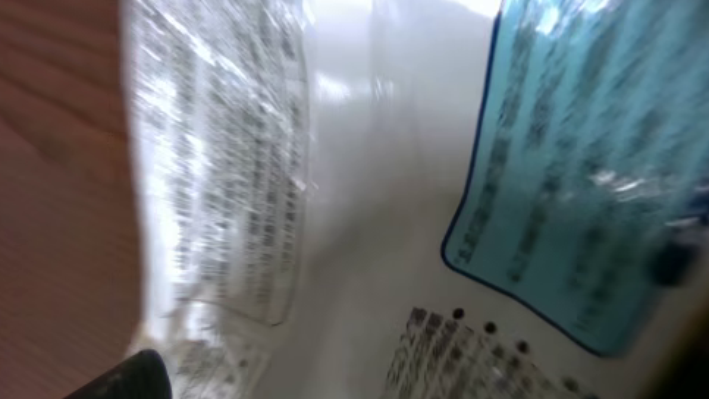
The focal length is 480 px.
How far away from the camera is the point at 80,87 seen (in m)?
0.192

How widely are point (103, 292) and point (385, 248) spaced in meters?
0.116

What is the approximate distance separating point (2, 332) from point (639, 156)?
0.826 ft

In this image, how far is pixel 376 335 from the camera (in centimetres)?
14.0

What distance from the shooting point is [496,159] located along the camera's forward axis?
0.123 meters

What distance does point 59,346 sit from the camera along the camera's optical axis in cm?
19.7

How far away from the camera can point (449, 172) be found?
0.427 feet

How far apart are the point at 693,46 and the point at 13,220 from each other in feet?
0.816

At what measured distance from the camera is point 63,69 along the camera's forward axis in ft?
0.643

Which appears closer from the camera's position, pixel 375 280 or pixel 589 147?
pixel 589 147

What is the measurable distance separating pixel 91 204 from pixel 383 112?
0.124 meters

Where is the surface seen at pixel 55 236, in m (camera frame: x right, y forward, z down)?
(-0.120, 0.198, 0.015)

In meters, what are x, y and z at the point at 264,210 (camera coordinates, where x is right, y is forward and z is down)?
(-0.028, 0.151, 0.003)

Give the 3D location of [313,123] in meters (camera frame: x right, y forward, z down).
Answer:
(-0.012, 0.145, -0.023)

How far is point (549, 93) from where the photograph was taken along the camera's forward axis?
0.377ft

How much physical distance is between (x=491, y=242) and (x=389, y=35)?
0.213ft

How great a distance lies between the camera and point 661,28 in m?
0.104

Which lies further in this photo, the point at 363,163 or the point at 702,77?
the point at 363,163

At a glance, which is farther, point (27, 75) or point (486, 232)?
point (27, 75)

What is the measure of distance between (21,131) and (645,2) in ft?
0.756

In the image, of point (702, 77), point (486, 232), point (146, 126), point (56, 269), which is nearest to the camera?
point (702, 77)

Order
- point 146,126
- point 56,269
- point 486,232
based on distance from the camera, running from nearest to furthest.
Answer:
point 486,232 → point 146,126 → point 56,269

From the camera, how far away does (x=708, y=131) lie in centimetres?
9.9
